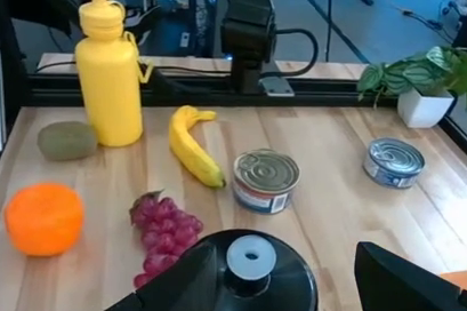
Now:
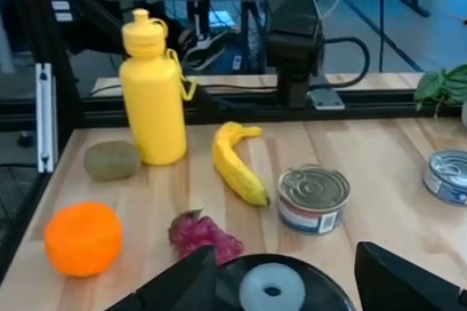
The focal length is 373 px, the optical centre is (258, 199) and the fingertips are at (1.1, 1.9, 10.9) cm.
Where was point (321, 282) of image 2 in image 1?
[286, 252]
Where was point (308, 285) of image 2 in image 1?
[278, 253]
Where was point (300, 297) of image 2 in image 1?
[272, 262]
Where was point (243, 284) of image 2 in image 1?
[229, 250]
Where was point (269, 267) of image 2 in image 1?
[249, 238]
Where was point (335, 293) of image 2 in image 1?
[297, 260]
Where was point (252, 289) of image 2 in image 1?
[237, 255]
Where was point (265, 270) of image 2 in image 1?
[246, 240]
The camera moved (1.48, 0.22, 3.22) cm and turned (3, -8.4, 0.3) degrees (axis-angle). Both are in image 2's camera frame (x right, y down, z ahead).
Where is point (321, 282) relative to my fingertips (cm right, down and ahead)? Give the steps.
Match in image 1: (286, 252)
Lens distortion: small
Without the rotation = (286, 252) rotated by (-3, 8.4, -0.3) degrees = (343, 273)
Shift in x = 343 - 321 = 22 px
Pixels from centre = 343 - 258 = 85 px
Depth = (focal length · move right - pixels from centre · move ahead) / shift = (373 · 1.48 - 85 · 3.22) / 22 = (552.04 - 273.7) / 22 = 278.34 / 22 = 12.7 cm
Right of the camera = (x - centre x) · depth / focal length = (321 - 258) · 12.7 / 373 = 2.1 cm
Down from the camera = (y - centre y) · depth / focal length = (282 - 199) · 12.7 / 373 = 2.8 cm
Offset = (right, down, depth) - fingertips = (2.1, 2.8, 12.7) - (1.1, 1.9, 10.9) = (1.0, 0.9, 1.8) cm
Would closing now pinch that exact spot? maybe
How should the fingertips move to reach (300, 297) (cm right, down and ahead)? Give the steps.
Match in image 1: (272, 262)
Lens distortion: small
Without the rotation = (272, 262) rotated by (-3, 8.4, -0.3) degrees = (328, 283)
Shift in x = 328 - 300 = 28 px
Pixels from centre = 328 - 258 = 70 px
Depth = (focal length · move right - pixels from centre · move ahead) / shift = (373 · 1.48 - 70 · 3.22) / 28 = (552.04 - 225.4) / 28 = 326.64 / 28 = 11.7 cm
Right of the camera = (x - centre x) · depth / focal length = (300 - 258) · 11.7 / 373 = 1.3 cm
Down from the camera = (y - centre y) · depth / focal length = (297 - 199) · 11.7 / 373 = 3.1 cm
Offset = (right, down, depth) - fingertips = (1.3, 3.1, 11.7) - (1.1, 1.9, 10.9) = (0.2, 1.2, 0.8) cm
Would closing now pinch that exact spot? maybe
